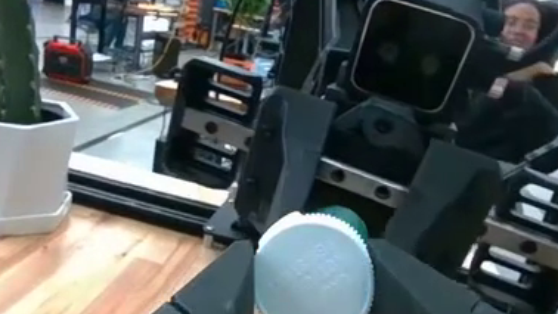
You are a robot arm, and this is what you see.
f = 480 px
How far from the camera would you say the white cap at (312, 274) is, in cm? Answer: 9.5cm
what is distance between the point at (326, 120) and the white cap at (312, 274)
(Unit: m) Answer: 0.105m
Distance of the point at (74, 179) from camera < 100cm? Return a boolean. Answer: true
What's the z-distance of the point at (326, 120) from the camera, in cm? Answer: 19.1cm
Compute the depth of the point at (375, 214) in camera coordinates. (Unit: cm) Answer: 19.4cm
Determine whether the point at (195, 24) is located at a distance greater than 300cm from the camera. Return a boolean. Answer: true
